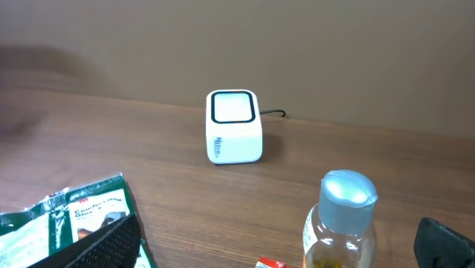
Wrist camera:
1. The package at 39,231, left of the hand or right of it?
left
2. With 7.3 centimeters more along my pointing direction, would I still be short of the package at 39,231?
yep
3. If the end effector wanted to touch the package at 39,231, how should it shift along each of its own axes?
left: 26.6 centimeters / down: 16.5 centimeters / forward: 16.3 centimeters
